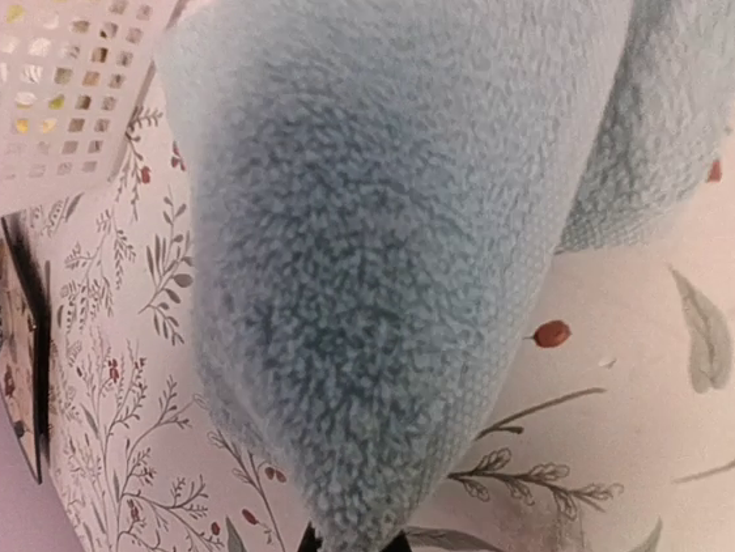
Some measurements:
(1) Could you work out the distance between the surface at <369, 343> and the surface at <651, 15> in inches?
Solution: 3.5 in
(2) how far is the surface at <334, 361> from the surface at <62, 377> in real life
Use inches.
Solution: 11.3 in
(3) Find the real distance, not the image one, between the surface at <37, 445> and the surface at <478, 226>. Use inches.
Solution: 16.2 in
(4) From the camera's point of view, which is nearer: the surface at <651, 15> or the surface at <62, 377>?
Solution: the surface at <651, 15>
